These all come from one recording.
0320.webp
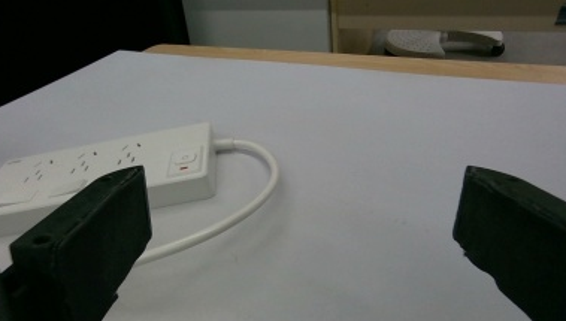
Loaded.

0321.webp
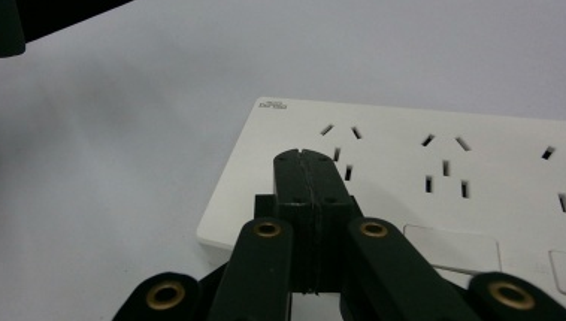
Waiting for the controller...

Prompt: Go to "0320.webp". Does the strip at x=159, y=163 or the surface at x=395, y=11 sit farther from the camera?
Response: the surface at x=395, y=11

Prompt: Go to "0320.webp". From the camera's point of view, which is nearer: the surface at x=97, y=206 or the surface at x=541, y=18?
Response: the surface at x=97, y=206

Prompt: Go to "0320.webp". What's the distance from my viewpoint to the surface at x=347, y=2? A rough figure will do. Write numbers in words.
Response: one thousand three hundred ninety-five millimetres

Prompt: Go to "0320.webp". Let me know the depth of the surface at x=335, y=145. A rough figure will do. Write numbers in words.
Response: three hundred eight millimetres

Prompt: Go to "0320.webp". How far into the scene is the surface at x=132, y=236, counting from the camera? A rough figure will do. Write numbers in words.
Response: eighty-one millimetres

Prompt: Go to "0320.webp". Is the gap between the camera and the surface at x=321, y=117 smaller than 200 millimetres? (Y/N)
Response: N

